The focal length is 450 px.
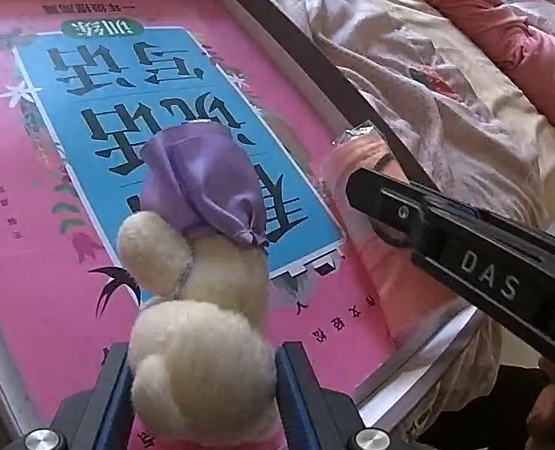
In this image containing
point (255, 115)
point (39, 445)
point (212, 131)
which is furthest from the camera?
point (255, 115)

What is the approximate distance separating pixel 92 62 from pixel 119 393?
0.575ft

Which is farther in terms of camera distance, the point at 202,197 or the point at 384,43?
the point at 384,43

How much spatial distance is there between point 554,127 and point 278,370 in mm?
810

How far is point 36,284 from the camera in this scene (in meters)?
0.131

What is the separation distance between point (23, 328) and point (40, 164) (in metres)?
0.068

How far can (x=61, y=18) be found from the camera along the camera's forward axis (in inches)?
8.32

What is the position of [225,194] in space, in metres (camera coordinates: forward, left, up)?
(0.127, 0.015, 0.009)

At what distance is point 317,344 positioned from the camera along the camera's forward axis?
0.177 meters

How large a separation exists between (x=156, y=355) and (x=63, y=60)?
16.7cm

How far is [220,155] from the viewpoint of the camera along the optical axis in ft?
0.427

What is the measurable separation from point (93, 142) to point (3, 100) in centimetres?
4.6

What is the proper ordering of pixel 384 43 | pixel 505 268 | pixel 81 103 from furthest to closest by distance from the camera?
pixel 384 43 → pixel 81 103 → pixel 505 268

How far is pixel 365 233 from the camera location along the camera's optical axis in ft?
0.663

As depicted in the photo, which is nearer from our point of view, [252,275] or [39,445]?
[39,445]

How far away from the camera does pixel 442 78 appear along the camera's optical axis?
0.432m

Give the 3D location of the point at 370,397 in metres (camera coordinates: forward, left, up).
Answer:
(0.175, -0.040, -0.070)

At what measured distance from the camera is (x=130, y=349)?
102 millimetres

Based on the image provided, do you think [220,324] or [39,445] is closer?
[39,445]

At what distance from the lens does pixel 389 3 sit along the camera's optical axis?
0.564 meters

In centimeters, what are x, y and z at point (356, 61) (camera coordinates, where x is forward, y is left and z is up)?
(33.9, -6.6, 12.9)

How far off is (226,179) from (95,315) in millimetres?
62

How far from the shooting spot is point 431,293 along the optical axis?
186 millimetres
